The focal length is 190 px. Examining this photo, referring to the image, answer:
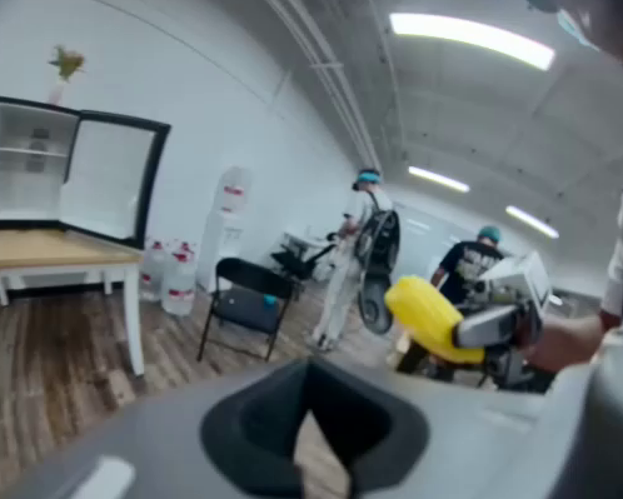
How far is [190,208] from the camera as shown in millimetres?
1563

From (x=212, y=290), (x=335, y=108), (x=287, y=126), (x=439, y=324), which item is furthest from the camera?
(x=335, y=108)

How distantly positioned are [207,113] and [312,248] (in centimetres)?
190.6

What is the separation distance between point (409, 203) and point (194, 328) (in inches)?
175.69

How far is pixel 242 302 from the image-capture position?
47.32 inches

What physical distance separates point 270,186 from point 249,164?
403mm

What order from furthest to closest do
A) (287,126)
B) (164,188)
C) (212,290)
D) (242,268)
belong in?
1. (287,126)
2. (212,290)
3. (164,188)
4. (242,268)

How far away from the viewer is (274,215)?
7.994 ft

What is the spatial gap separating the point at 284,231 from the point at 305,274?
0.716 metres

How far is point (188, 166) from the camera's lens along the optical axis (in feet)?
4.580

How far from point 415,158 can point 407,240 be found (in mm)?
1836

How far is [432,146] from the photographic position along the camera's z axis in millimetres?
3038

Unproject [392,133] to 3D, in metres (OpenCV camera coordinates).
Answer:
(1.529, -2.228, 3.176)

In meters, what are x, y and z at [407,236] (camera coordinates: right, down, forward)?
(2.080, -0.292, 3.880)

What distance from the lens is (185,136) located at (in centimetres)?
127.0

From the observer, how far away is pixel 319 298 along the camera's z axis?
254.3cm

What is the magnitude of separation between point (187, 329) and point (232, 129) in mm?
1814

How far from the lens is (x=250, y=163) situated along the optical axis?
1.884 m

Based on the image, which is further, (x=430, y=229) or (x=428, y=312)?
(x=430, y=229)

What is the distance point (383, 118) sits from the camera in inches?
109.94

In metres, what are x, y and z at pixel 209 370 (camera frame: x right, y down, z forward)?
(-0.644, 0.760, 0.959)

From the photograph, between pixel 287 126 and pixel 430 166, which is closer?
pixel 287 126

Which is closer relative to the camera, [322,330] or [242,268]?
[242,268]
